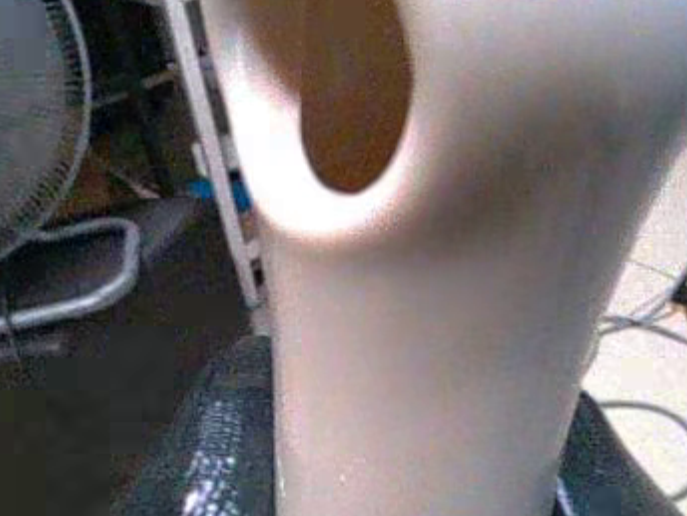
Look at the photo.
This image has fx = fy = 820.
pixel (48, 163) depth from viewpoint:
873 mm
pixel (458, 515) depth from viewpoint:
53 mm
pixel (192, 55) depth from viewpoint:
1157 mm
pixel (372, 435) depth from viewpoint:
52 mm
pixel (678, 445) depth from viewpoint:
995 mm
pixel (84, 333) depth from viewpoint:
900 mm
